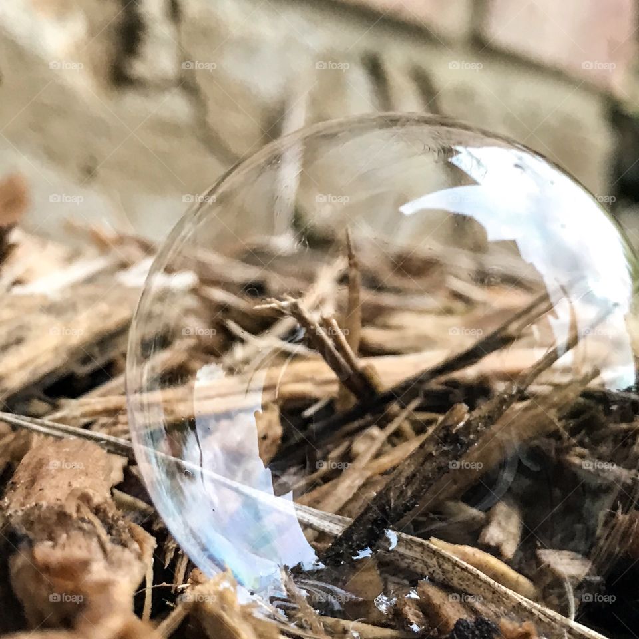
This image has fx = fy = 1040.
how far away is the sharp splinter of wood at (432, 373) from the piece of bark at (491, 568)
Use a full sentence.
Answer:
Going straight from the piece of bark at (491, 568) to the sharp splinter of wood at (432, 373) covers 0.030 metres.
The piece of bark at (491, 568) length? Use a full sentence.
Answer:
Lengthwise, the piece of bark at (491, 568) comes in at around 0.013 metres.
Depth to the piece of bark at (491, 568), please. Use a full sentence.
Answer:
The piece of bark at (491, 568) lies at roughly 0.112 metres from the camera.
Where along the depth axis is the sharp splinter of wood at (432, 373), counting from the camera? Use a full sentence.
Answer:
The distance from the camera to the sharp splinter of wood at (432, 373) is 0.134 metres.
